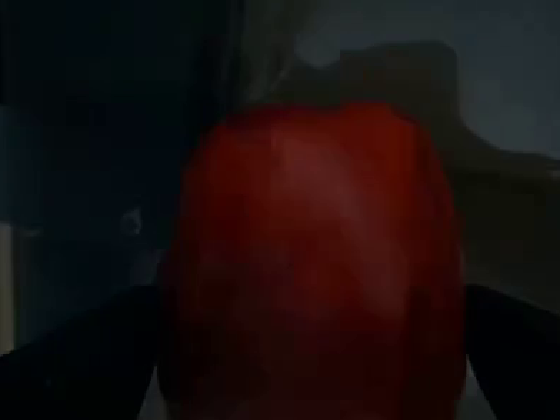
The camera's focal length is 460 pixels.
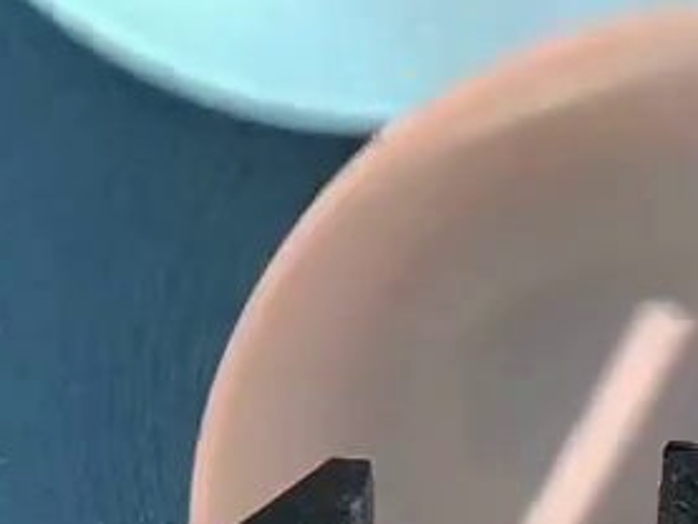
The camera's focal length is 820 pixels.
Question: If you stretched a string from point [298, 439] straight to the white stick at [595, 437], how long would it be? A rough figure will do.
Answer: Around 79 mm

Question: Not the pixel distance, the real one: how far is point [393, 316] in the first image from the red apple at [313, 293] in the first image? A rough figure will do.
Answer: Around 16 mm

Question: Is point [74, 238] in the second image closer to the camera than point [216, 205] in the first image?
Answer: No

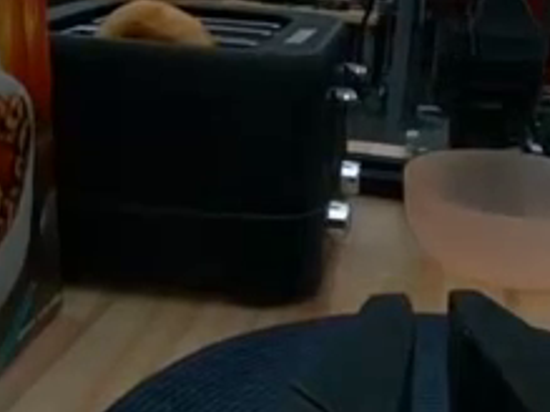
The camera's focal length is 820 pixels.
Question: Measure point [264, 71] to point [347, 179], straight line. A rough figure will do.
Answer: Around 217 mm

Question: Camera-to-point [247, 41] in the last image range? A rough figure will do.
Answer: Around 609 mm

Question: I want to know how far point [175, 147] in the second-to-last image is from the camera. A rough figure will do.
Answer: Around 187 mm

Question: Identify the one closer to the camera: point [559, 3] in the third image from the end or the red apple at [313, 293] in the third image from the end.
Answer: The red apple at [313, 293] in the third image from the end

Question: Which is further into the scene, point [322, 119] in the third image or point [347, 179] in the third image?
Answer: Point [347, 179] in the third image

